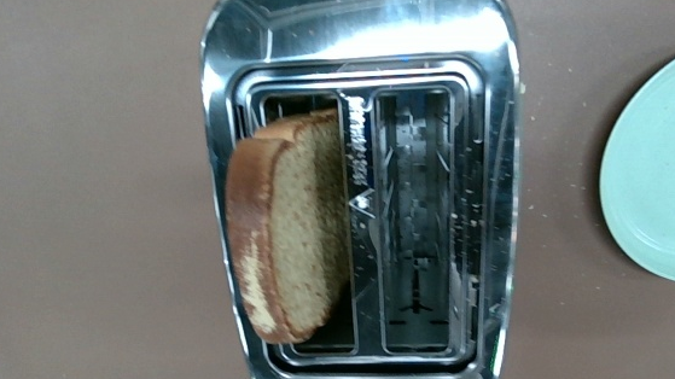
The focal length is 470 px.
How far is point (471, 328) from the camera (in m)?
0.254
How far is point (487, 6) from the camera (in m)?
0.199
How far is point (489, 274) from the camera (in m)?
0.241
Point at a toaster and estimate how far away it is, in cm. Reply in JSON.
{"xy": [402, 45], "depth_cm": 20.4}
